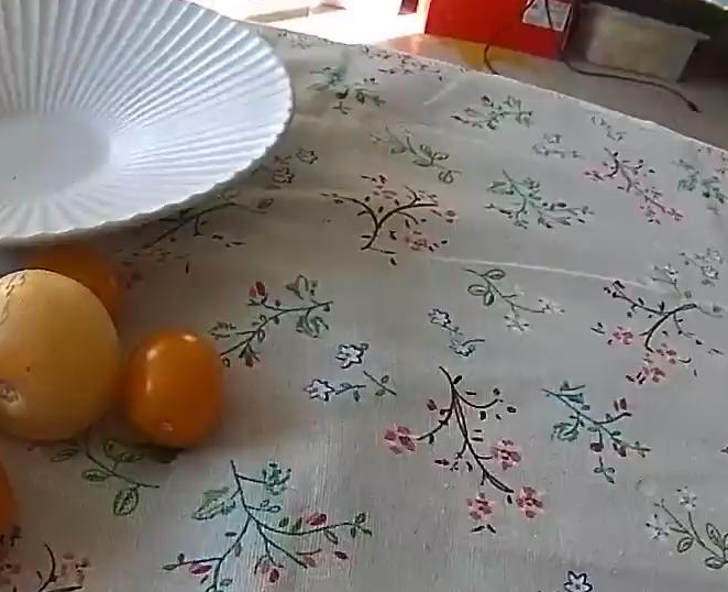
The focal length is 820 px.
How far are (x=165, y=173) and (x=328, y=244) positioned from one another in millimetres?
66

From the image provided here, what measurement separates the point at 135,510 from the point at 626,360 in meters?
0.190

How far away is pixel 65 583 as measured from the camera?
0.645ft

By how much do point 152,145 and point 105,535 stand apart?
0.171 meters

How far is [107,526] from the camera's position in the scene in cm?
21.2

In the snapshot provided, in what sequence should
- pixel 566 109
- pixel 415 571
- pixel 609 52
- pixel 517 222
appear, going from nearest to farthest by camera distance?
pixel 415 571
pixel 517 222
pixel 566 109
pixel 609 52

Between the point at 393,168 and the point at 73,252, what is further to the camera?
the point at 393,168

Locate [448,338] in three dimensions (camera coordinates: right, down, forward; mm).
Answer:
(30, 14, 289)

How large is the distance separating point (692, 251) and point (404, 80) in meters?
0.166

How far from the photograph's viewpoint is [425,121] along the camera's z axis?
40.0 cm

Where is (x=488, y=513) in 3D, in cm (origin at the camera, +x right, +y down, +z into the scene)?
(3.8, 6.3, 23.7)

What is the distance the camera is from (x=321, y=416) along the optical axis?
24.7 cm

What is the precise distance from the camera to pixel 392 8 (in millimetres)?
1269

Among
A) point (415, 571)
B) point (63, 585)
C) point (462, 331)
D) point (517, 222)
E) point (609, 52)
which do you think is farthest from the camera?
point (609, 52)

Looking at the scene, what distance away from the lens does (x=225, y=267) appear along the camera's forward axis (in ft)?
0.942

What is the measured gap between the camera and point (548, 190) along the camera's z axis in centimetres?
38.0

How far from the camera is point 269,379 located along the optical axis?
255 mm

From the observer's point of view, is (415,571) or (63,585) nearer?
(63,585)

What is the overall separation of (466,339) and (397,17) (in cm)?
108.8

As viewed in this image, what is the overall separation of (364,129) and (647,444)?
19.1cm

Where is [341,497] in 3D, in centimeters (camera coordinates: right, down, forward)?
(-0.6, 5.7, 22.8)

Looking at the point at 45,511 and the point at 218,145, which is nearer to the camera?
the point at 45,511

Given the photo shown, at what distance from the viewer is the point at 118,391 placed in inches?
9.42
